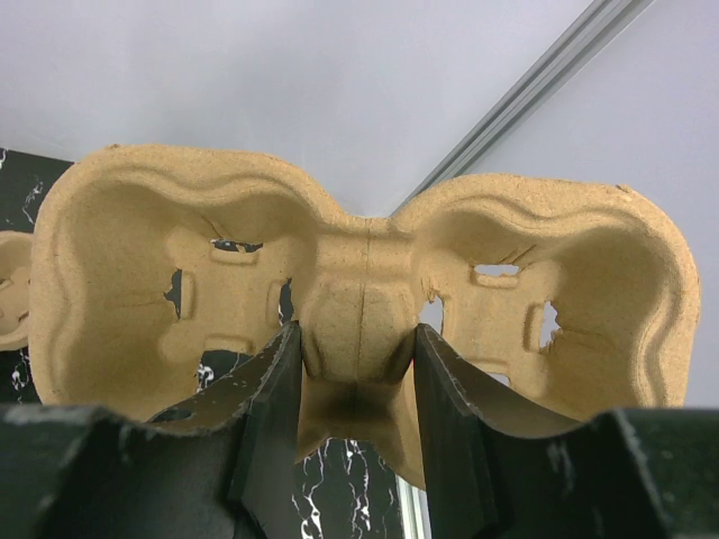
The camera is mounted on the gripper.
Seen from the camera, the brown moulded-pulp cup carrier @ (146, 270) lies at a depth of 165 mm.
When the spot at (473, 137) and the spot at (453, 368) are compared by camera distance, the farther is the spot at (473, 137).
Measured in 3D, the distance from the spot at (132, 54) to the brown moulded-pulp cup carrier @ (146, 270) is 398 mm.
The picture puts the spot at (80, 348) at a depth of 143 mm.
